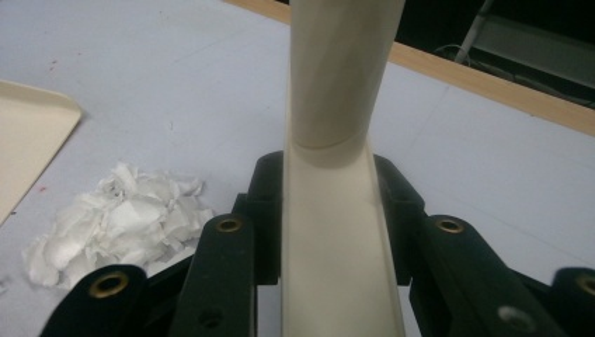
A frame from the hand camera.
Point (x=80, y=90) appears at a camera distance of 267 millimeters.
Point (x=80, y=90) and the brush seen at (x=337, y=141) are 273 millimeters apart.
Going straight from point (x=504, y=186) to point (x=402, y=268) covers 195 millimeters.
From the lens, point (x=402, y=268) is about 79 millimeters away.
